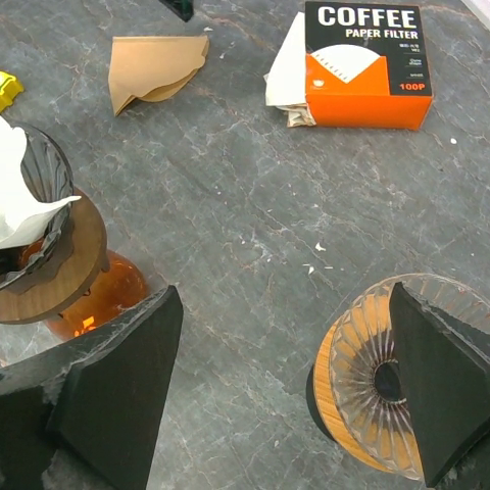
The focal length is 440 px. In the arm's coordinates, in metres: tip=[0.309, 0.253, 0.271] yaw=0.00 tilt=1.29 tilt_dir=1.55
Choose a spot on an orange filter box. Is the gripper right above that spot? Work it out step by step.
Orange filter box: pixel (369, 91)
Where the gripper would land: (269, 381)
Offset right in the image: about 0.095 m
Offset up in the image: about 0.277 m
Image right, in the arm's axes = (cos(yaw), sin(yaw)) = (cos(0.00), sin(0.00)) = (1.000, 0.000)
Image up, in the arm's axes = (-sin(yaw), cos(yaw)) = (0.000, 1.000)
Move = offset right * image right + offset up * image up = 0.095 * (1.000, 0.000) + 0.277 * (0.000, 1.000) = (0.095, 0.277) m
New position = tip + move = (0.309, 0.253) + (0.095, 0.277) = (0.404, 0.530) m
Distance to move = sqrt(0.095^2 + 0.277^2) = 0.293 m
Lined up (within 0.02 m)? 0.293 >= 0.02, so no
